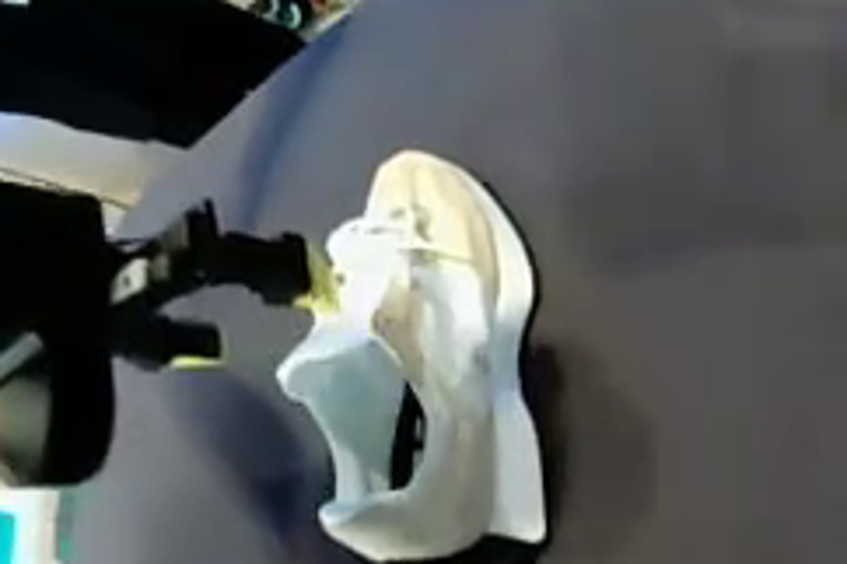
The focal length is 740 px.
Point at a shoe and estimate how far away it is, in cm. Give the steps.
Position in the image: (418, 341)
Edges: (284, 363), (518, 351)
Size in pixels = sqrt((518 - 284)^2 + (363 - 351)^2) = 234 px
Actual size ≈ 13.8 cm
Distance from the camera = focal length * actual size / size in pixels = 740 * 13.8 / 234 = 43.6 cm
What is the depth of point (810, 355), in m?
0.306
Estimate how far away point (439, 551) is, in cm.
38.5
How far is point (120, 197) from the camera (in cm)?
241.6
